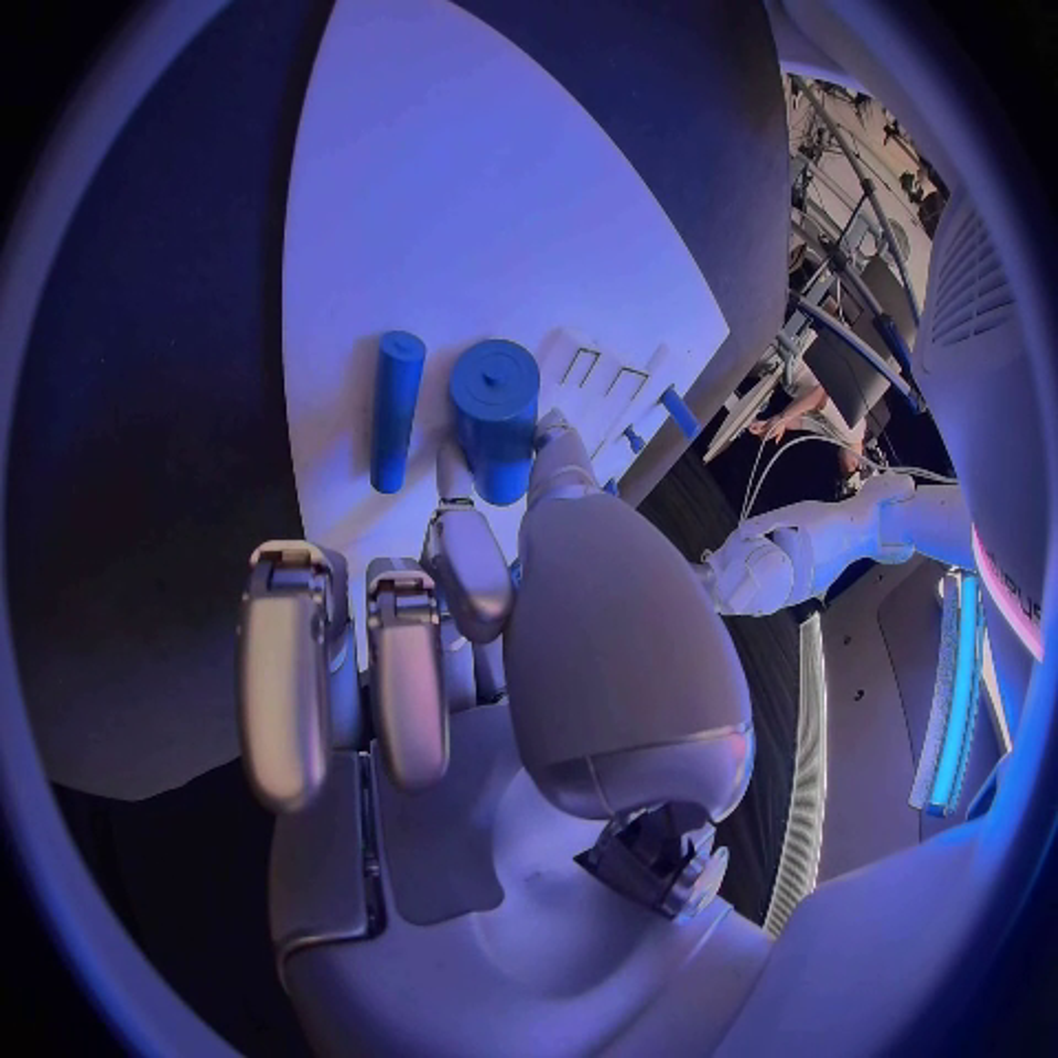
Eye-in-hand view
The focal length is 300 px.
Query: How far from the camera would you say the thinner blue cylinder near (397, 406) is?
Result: 8cm.
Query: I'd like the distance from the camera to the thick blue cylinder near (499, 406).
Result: 10cm.
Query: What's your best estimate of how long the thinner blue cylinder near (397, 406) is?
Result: 5cm.
